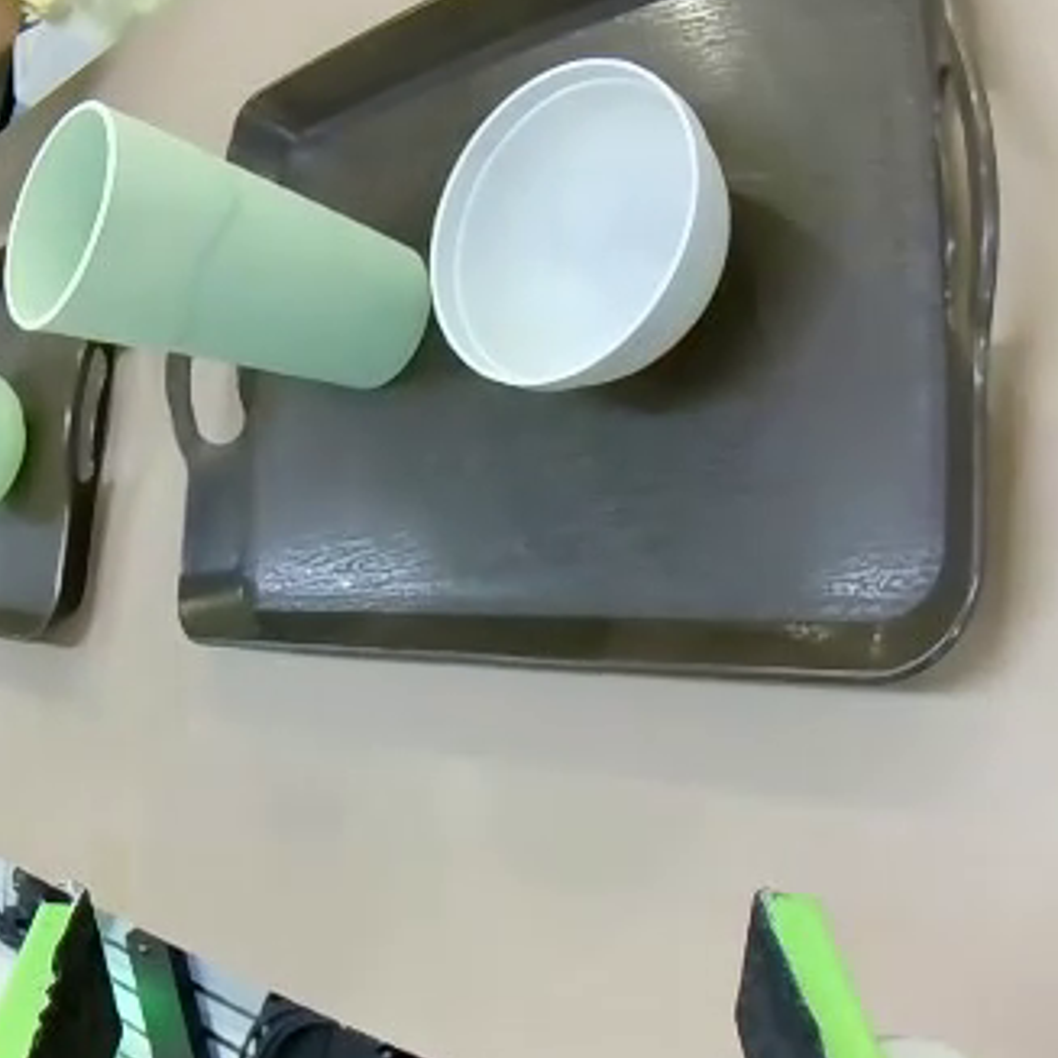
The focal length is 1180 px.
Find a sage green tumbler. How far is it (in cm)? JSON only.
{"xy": [153, 244], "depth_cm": 38.8}
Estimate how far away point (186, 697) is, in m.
0.610
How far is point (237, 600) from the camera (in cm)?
57.2
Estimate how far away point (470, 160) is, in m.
0.402
